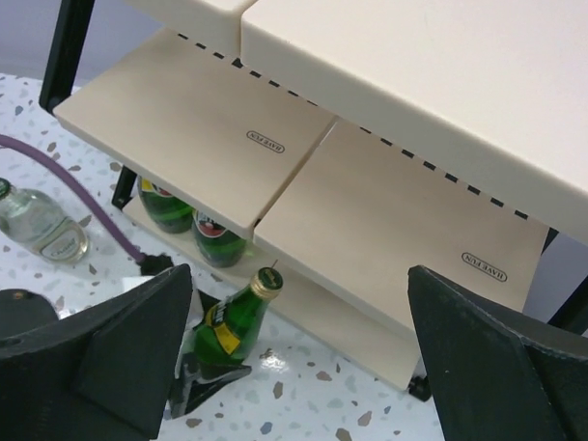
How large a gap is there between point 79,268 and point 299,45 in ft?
1.696

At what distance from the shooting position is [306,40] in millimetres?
141

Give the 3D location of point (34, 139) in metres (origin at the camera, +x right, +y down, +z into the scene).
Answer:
(-0.427, -0.133, 0.629)

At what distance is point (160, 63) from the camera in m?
0.411

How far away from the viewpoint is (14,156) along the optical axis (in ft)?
2.004

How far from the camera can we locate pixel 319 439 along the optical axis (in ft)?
1.511

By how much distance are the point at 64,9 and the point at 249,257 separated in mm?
340

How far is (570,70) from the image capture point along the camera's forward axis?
0.473ft

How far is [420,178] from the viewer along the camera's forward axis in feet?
1.207

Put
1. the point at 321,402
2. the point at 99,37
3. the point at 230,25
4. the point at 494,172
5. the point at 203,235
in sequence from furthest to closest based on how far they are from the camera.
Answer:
1. the point at 99,37
2. the point at 321,402
3. the point at 203,235
4. the point at 230,25
5. the point at 494,172

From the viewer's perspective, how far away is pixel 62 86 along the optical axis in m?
0.383

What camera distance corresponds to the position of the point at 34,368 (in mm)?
63

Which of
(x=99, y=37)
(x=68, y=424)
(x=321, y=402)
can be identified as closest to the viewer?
(x=68, y=424)

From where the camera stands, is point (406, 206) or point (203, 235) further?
point (203, 235)

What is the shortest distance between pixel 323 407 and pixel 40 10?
714mm

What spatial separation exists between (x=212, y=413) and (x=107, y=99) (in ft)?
1.245

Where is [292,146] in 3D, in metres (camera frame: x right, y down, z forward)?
(-0.002, -0.072, 0.372)

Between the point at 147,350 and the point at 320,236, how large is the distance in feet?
0.759

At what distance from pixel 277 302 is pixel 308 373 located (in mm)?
102

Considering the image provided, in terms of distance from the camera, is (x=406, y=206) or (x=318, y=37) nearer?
(x=318, y=37)

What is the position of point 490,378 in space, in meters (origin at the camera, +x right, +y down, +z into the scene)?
(0.043, 0.035, 0.082)

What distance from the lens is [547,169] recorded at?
4.80 inches

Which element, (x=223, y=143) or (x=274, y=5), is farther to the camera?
(x=223, y=143)
